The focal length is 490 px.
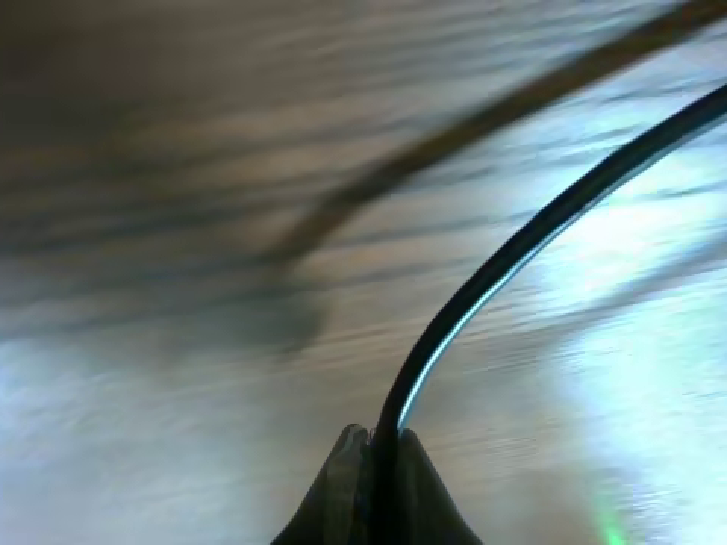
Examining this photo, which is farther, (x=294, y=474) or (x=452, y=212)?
(x=294, y=474)

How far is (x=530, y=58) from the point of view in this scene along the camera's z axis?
0.241 feet

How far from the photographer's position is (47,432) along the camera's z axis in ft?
0.407

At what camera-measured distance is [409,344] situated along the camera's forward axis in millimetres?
114

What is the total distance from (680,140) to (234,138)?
7.4 cm

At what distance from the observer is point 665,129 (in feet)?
0.265

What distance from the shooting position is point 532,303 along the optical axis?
0.353 feet

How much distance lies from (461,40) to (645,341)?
92 millimetres

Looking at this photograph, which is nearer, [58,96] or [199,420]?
[58,96]

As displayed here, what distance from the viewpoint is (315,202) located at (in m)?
0.087

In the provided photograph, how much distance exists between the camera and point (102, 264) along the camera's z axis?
9.3cm

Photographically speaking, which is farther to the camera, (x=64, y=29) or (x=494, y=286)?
(x=494, y=286)

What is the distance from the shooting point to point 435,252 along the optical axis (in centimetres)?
9.7

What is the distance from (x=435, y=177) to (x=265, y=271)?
1.46 inches

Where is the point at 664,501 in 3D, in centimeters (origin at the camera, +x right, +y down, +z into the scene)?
(11.8, 9.0, 18.6)

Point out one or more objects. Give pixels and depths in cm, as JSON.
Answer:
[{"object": "charger", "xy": [512, 258], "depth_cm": 8.9}]

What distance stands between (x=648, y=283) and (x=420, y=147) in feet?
0.212

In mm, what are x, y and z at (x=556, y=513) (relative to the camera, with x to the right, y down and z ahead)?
(74, 93, 185)
